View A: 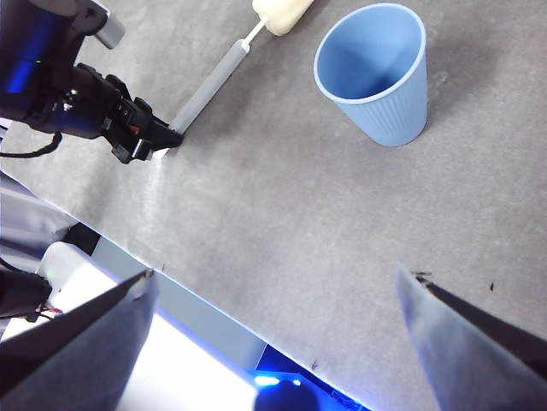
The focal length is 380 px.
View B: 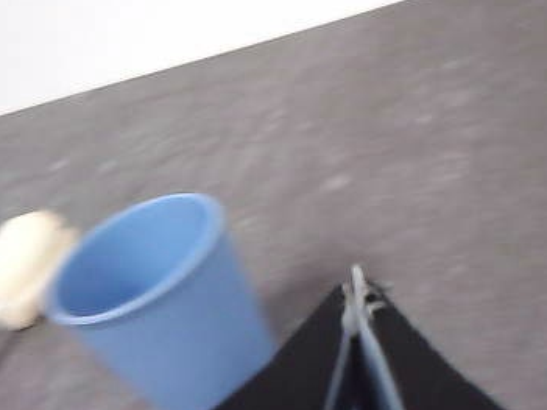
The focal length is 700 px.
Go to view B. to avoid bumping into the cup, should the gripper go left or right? right
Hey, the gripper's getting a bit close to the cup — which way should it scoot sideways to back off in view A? left
